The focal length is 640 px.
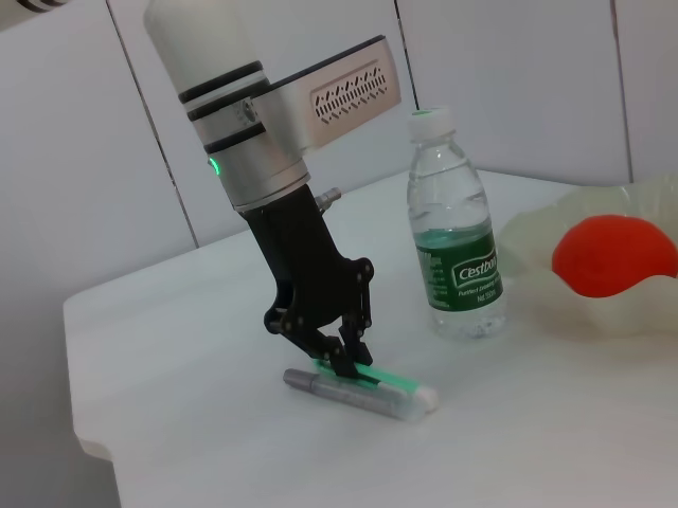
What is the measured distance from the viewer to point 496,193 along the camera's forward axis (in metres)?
0.828

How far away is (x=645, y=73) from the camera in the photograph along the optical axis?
0.647m

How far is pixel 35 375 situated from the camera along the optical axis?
90.0cm

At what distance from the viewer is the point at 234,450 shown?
443mm

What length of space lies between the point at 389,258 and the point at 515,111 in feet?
0.948

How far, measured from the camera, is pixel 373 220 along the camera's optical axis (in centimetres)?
85.6

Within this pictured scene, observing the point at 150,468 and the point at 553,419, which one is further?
the point at 150,468

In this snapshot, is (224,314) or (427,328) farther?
(224,314)

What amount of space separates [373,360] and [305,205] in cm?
16.2

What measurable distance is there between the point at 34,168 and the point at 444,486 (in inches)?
27.97

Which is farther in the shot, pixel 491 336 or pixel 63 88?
pixel 63 88

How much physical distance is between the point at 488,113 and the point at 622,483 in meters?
0.645

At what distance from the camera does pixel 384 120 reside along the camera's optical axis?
102.8 centimetres

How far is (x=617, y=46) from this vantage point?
0.666 meters

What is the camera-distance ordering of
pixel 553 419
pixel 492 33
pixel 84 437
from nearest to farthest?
pixel 553 419 < pixel 84 437 < pixel 492 33

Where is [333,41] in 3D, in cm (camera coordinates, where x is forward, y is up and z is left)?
(96.2, 31.9, 1.9)

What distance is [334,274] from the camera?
0.426m

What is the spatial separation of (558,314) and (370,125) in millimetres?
600

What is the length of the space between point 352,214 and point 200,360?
38.0 cm

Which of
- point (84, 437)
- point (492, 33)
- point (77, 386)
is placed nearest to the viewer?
point (84, 437)

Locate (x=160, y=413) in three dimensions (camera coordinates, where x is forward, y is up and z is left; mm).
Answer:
(518, -127, 149)

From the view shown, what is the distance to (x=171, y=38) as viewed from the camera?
1.180ft

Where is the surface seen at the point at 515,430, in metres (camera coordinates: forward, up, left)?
(0.387, -0.105, -0.101)
